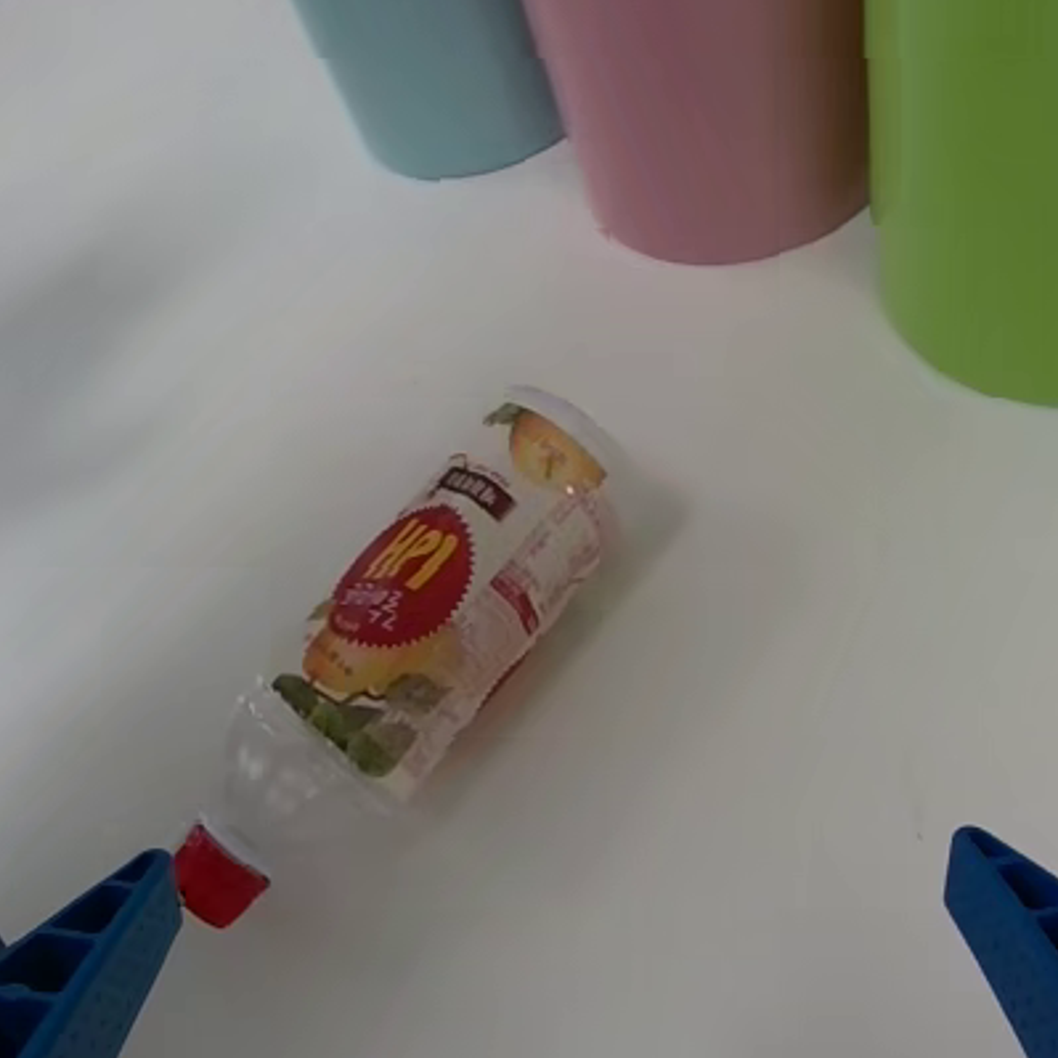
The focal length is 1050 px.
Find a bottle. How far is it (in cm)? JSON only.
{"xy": [460, 587], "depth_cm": 34.7}
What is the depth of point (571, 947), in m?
0.337
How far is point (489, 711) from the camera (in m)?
0.387
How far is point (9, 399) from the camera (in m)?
0.551
